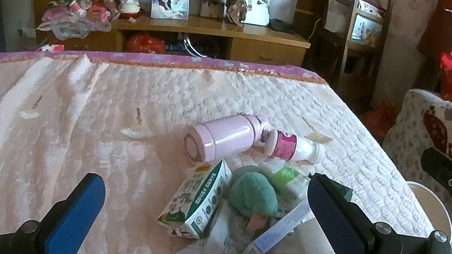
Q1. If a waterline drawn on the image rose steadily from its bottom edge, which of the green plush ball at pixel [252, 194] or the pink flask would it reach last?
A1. the pink flask

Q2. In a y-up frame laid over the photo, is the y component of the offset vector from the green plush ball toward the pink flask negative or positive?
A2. positive

